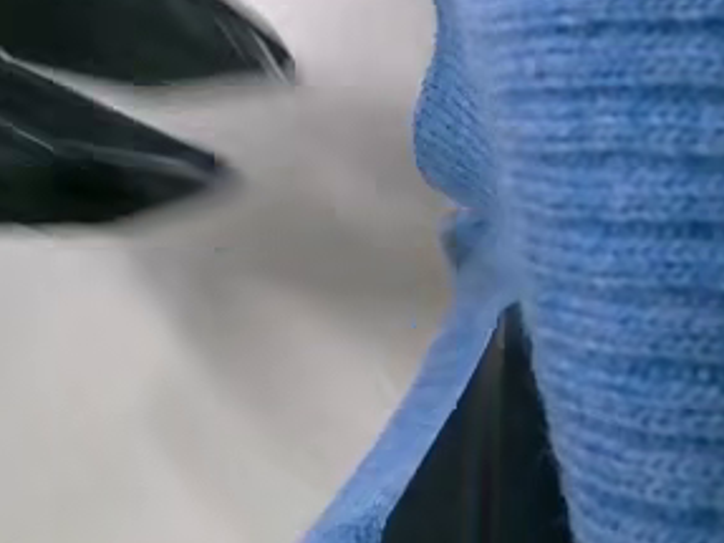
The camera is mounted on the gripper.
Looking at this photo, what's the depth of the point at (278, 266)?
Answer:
approximately 21.4 cm
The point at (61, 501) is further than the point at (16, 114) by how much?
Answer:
approximately 10.9 cm
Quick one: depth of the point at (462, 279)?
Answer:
approximately 12.8 cm
